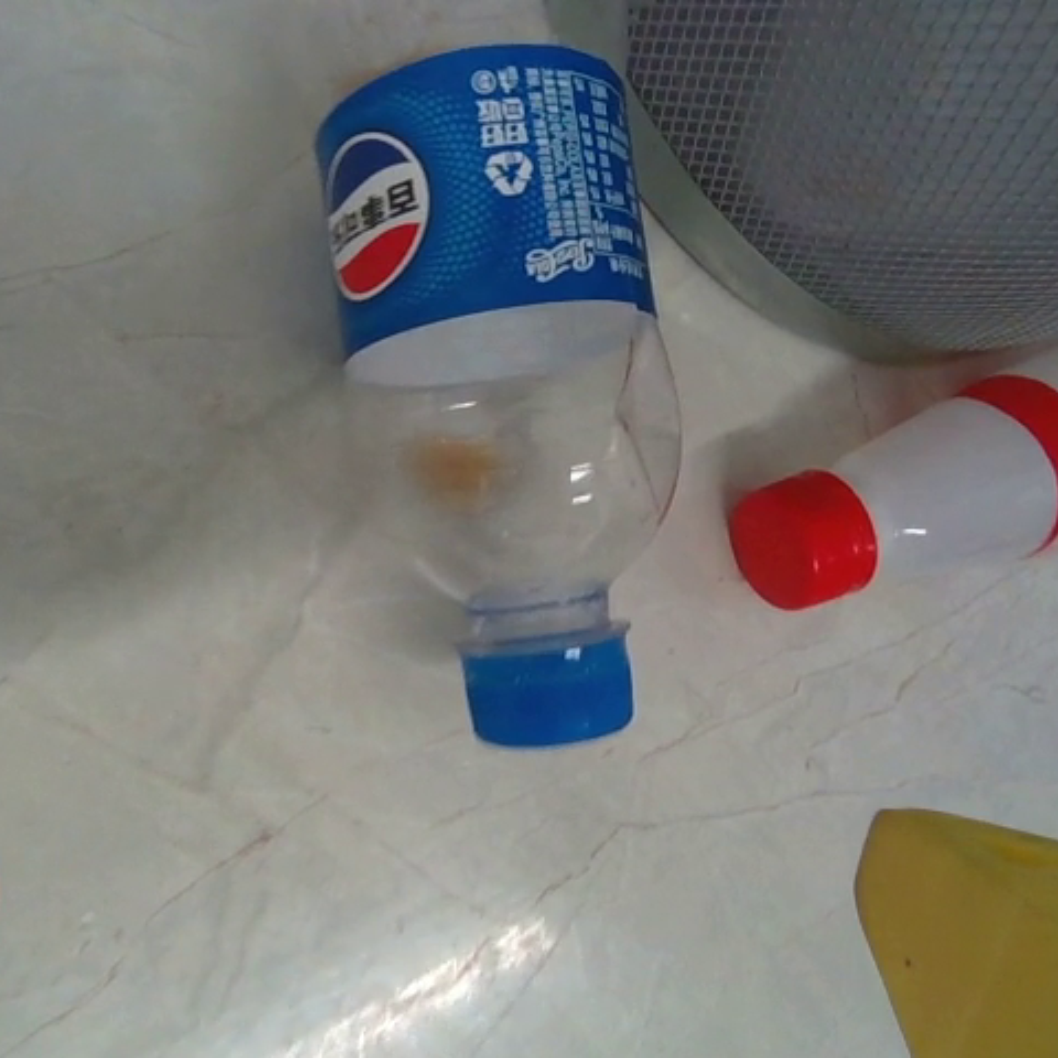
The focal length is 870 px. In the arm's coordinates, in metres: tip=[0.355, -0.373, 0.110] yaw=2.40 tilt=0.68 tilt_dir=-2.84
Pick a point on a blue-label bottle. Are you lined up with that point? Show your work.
Blue-label bottle: pixel (497, 287)
Spot straight below the gripper: (259, 758)
Offset right in the image ~ 0.023 m
Offset up in the image ~ 0.077 m
Image right, in the arm's axes = (cos(yaw), sin(yaw)) = (cos(2.40), sin(2.40)) = (-0.737, 0.675)
Image up, in the arm's axes = (-sin(yaw), cos(yaw)) = (-0.675, -0.737)
Move = offset right * image right + offset up * image up = 0.023 * (-0.737, 0.675) + 0.077 * (-0.675, -0.737) = (-0.069, -0.041) m
Goal = tip + move = (0.355, -0.373) + (-0.069, -0.041) = (0.286, -0.414) m
Length of the move = sqrt((-0.069)**2 + (-0.041)**2) = 0.080 m
Lined up (within 0.02 m)? 0.080 >= 0.02, so no
